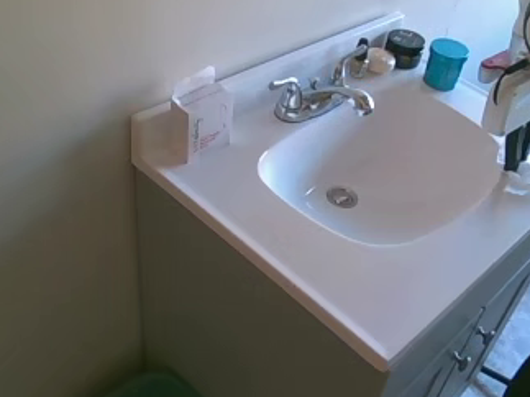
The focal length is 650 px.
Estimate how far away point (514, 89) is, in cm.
86.4
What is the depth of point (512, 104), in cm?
87.7
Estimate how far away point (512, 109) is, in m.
0.884
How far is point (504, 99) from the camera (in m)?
0.868
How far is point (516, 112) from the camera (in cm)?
89.5
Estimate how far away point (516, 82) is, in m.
0.870
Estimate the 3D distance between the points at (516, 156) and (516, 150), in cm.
1.2
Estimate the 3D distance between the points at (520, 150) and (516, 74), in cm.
14.0
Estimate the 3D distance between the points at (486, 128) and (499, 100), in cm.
4.6
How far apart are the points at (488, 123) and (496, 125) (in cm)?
1.3
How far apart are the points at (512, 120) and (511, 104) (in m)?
0.033
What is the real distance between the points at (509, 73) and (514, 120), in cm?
7.4
